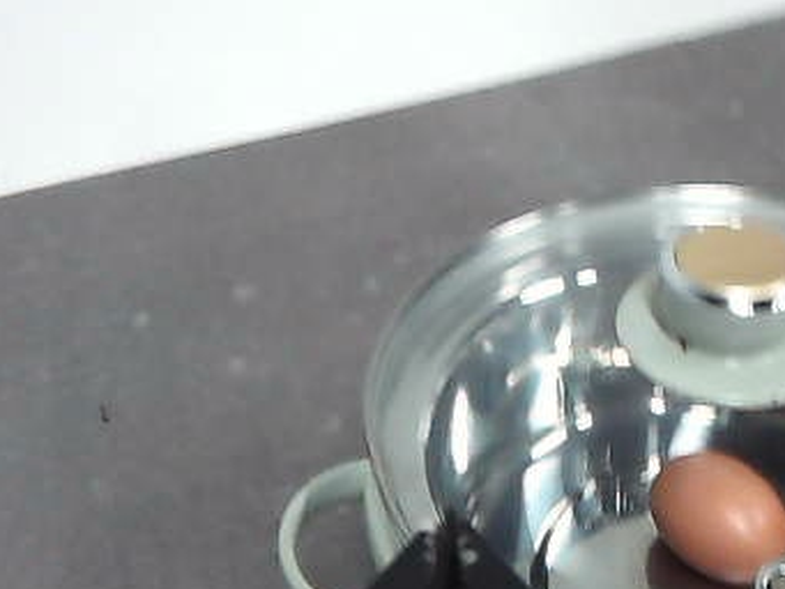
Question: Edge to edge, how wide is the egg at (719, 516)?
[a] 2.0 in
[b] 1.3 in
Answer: a

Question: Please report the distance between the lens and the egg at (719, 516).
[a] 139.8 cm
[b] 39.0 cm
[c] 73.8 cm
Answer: b

